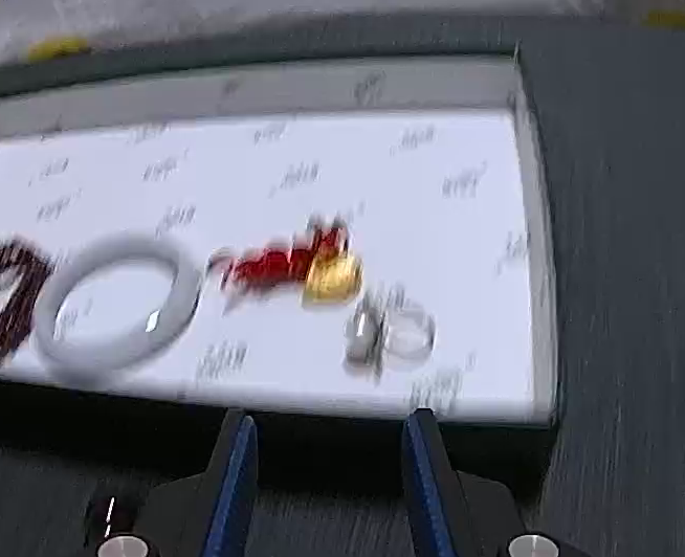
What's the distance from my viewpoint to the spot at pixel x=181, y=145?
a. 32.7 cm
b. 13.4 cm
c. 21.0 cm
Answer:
a
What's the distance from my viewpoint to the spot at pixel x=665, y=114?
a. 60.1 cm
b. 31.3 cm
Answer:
b
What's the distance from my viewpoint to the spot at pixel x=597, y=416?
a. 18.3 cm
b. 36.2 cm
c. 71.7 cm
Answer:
a
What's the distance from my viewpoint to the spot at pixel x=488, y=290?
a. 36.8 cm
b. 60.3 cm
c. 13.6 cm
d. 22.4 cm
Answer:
d
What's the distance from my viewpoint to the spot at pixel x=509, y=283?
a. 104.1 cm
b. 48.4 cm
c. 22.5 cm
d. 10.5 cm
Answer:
c
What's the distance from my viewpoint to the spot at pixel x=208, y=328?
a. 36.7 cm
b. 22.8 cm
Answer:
b
